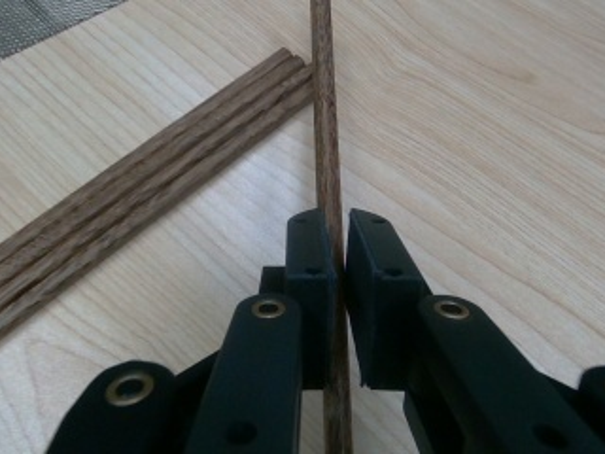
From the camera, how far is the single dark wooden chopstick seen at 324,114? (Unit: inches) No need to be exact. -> roughly 5in
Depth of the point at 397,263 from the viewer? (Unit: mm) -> roughly 81mm
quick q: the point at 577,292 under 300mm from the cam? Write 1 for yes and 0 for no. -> 1
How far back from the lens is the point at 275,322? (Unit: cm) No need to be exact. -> roughly 7cm
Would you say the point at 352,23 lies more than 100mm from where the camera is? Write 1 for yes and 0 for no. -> 1
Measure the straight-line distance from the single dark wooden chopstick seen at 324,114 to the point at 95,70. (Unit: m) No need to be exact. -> roughly 0.11m
